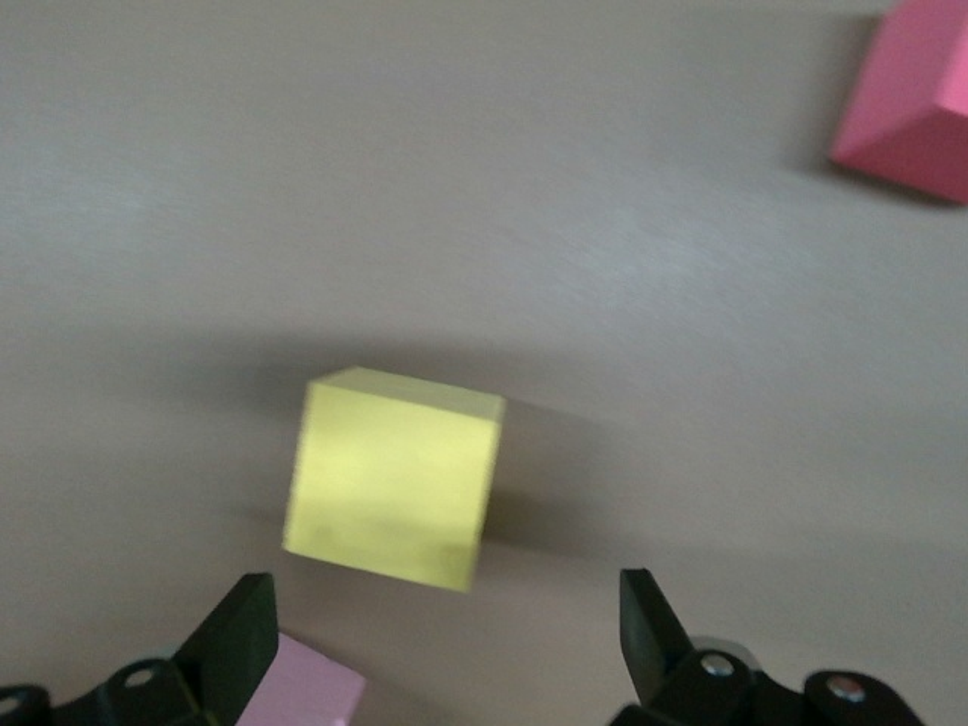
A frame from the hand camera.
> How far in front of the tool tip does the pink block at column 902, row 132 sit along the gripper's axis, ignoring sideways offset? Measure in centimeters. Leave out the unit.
4.2
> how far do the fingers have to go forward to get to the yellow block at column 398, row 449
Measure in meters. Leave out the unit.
0.029
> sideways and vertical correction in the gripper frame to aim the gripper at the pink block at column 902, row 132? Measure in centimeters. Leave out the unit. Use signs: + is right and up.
[14.8, 13.3]
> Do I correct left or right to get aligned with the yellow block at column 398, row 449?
left
